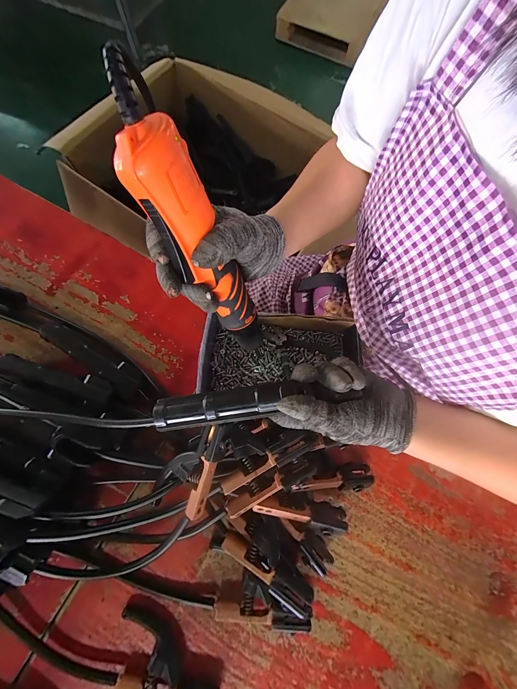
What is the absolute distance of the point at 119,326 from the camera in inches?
15.81

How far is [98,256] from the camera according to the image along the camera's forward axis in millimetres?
433

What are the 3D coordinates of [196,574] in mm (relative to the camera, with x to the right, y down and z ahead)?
(-73, 271, 324)

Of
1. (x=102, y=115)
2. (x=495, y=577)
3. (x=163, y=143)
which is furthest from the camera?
(x=102, y=115)

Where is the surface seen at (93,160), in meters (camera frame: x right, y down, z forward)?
(-0.458, -0.509, 0.759)

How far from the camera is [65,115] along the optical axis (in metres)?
1.395

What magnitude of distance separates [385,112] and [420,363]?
0.238 meters

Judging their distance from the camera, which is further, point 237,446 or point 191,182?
point 237,446

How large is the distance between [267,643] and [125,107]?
516 mm

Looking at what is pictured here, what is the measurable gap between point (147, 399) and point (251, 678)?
1.083 feet

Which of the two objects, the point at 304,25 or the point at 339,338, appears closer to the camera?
the point at 339,338

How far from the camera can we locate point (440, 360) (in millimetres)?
225

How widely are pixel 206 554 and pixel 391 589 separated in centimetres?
22.4

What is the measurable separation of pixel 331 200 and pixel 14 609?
0.580 m

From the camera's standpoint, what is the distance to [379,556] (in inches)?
13.09

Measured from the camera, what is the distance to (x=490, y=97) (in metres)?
0.159

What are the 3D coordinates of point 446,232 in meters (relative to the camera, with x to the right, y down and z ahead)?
(0.143, -0.085, 0.209)

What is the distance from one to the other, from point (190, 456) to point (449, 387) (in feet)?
0.844

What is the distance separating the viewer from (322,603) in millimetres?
319

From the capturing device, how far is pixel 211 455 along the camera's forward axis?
0.278m

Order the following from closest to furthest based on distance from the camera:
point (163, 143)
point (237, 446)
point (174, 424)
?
point (163, 143) → point (174, 424) → point (237, 446)

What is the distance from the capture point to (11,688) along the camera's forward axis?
291 millimetres

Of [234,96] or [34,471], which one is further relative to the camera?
[234,96]
